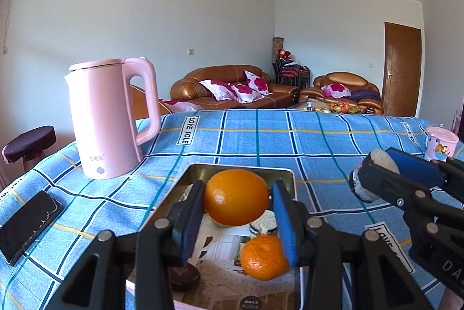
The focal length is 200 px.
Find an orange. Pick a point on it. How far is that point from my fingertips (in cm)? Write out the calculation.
Where the fingertips would meet: at (238, 187), depth ≈ 13.1 cm
Orange: at (236, 197), depth ≈ 10.4 cm
Forward = object depth − fingertip depth = 10.4 − 13.1 = -2.7 cm
Right of the fingertips ≈ -0.1 cm
Down from the fingertips ≈ -0.1 cm
Total distance = √(forward² + right² + down²) = √((-2.7)² + (-0.1)² + (-0.1)²) = 2.7 cm
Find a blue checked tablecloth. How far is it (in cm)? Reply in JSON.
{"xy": [308, 147], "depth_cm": 39.4}
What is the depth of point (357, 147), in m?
0.39
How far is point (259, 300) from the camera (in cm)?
13.0
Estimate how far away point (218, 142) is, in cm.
41.1
